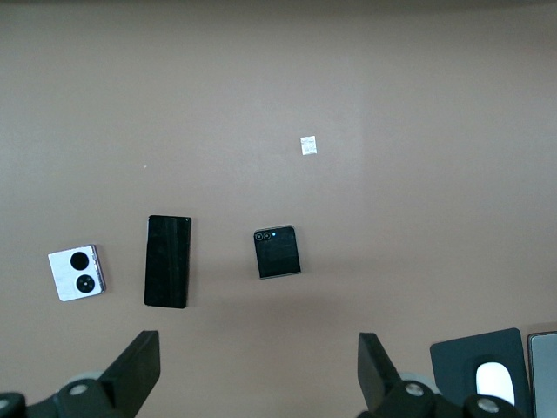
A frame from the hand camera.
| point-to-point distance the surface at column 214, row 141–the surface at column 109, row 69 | 21.4 centimeters |
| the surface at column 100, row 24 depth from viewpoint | 55.8 centimeters |
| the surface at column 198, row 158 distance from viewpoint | 57.4 centimeters |
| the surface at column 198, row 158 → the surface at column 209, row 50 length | 18.0 centimeters |
